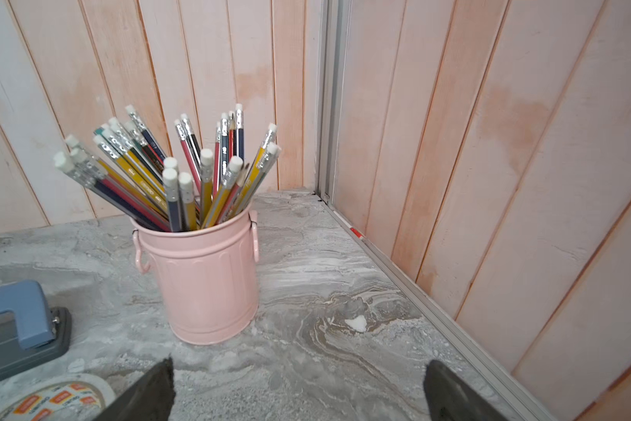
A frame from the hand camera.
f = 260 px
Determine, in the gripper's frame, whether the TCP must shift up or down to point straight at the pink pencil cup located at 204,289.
Down

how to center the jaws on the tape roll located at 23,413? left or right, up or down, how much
Left: 7.7 inches and down: 4.0 inches

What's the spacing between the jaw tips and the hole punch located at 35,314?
10.3 inches

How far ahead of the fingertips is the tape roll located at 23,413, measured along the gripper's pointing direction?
1.8 inches

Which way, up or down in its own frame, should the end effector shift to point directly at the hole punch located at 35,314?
Down

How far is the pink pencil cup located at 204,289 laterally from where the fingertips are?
Left: 3.0 inches

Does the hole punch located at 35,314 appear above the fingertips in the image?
Yes

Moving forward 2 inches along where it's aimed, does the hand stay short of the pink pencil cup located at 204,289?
Yes

